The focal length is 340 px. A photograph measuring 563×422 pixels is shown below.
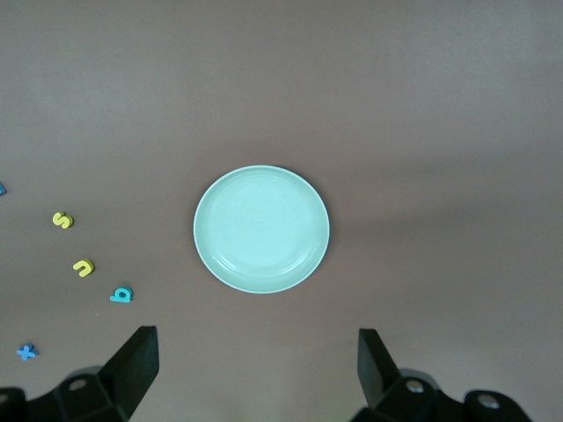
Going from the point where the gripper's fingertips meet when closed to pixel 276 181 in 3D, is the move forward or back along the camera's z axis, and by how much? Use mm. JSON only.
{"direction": "forward", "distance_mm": 334}

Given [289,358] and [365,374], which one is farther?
[289,358]

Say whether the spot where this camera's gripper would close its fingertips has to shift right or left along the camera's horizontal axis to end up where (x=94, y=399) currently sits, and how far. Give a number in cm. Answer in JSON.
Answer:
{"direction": "left", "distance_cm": 4.5}

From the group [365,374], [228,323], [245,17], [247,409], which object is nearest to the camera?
[365,374]

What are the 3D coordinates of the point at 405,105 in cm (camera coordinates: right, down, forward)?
(17.1, -15.1, 47.7)

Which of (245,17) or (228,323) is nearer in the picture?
(245,17)

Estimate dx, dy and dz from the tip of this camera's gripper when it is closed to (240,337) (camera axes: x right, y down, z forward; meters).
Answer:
(-0.062, 0.152, 0.413)

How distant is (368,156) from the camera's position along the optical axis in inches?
19.51

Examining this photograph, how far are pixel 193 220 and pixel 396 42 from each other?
381 mm

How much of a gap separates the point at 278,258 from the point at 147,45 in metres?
0.351

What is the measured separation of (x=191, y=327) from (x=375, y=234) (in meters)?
0.340

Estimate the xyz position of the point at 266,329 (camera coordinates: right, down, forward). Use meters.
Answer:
(-0.028, 0.197, 0.573)

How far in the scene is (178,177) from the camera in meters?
0.498

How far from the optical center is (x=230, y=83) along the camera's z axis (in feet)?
1.521

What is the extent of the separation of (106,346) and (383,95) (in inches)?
23.69

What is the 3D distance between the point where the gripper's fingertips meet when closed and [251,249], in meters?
0.367

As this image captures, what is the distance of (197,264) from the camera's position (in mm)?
537

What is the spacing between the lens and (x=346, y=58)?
1.503ft

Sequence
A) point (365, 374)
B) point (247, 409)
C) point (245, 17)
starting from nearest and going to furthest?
point (365, 374)
point (245, 17)
point (247, 409)

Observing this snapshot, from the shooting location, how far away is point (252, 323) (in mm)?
570

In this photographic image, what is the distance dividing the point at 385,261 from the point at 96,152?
1.527 ft

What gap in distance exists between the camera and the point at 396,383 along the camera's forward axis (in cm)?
10.8

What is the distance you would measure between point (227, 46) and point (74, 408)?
0.451 meters

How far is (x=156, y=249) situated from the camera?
52.9 centimetres

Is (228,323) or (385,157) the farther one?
(228,323)

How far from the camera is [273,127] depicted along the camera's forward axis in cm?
48.1

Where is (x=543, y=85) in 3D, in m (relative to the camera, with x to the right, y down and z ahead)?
(0.364, -0.178, 0.473)
